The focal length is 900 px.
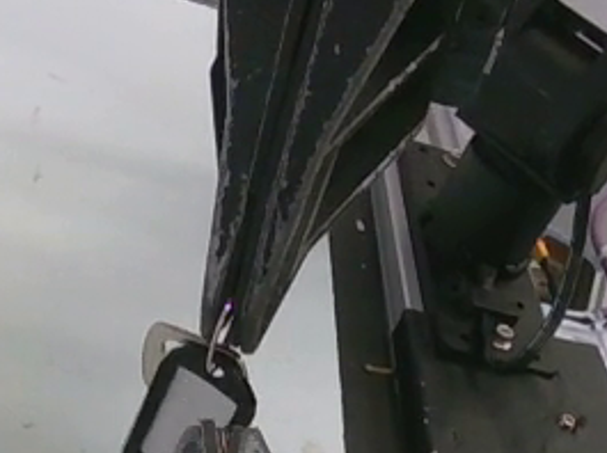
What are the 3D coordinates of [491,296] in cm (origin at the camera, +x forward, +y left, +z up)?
(48.5, -9.9, -3.8)

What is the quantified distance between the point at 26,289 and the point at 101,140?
13.4 cm

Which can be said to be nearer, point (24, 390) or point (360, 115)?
point (360, 115)

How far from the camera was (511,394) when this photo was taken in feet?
1.476

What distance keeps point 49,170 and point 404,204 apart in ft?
0.695

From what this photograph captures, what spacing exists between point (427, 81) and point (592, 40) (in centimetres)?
26.6

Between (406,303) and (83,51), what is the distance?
26.3 centimetres

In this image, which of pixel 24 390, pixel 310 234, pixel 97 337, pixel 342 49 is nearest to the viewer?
pixel 342 49

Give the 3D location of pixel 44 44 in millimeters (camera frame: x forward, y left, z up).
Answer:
(565, 163, 113)

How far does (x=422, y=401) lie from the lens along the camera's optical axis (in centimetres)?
42.6

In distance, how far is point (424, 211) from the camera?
53.7 cm

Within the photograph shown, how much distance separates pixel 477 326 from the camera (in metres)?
0.473

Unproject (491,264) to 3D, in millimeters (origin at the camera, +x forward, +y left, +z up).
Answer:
(509, -104, -22)

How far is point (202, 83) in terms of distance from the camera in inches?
23.42

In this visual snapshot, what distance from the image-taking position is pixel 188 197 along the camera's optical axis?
0.492m

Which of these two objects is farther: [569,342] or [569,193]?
[569,342]

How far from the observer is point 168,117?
21.52 inches

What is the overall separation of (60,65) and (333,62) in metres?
0.430

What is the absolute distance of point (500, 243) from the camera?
0.500 metres

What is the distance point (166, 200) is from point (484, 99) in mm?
171

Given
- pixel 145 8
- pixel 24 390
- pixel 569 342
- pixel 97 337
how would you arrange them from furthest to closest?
pixel 145 8 > pixel 569 342 > pixel 97 337 > pixel 24 390

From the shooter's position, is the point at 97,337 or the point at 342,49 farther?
the point at 97,337

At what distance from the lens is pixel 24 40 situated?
558 mm
